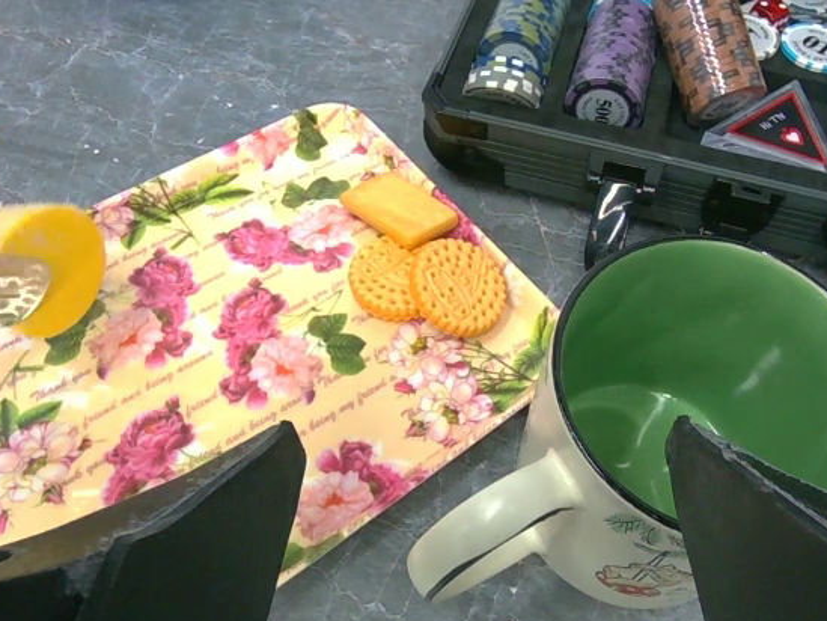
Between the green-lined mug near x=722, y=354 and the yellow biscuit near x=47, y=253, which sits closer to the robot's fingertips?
green-lined mug
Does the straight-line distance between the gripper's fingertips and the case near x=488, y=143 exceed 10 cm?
Yes
